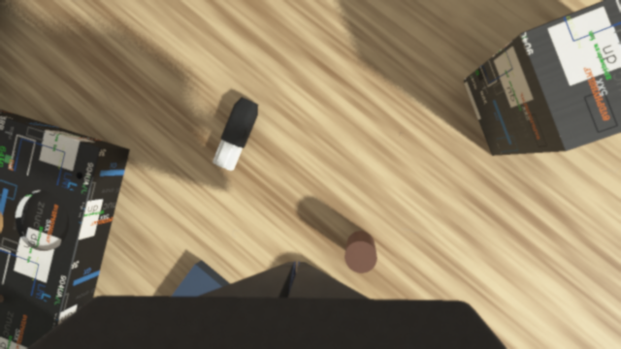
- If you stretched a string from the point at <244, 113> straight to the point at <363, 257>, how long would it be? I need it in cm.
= 11
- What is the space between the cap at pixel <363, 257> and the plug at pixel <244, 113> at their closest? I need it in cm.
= 8
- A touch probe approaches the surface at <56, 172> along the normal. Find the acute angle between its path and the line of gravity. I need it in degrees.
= 0
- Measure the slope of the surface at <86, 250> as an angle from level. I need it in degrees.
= 90
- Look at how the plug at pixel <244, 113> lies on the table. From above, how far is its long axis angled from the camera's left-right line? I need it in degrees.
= 66
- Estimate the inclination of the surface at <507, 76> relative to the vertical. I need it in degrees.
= 0
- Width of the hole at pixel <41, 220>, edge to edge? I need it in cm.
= 4
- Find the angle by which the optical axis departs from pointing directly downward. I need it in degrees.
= 8
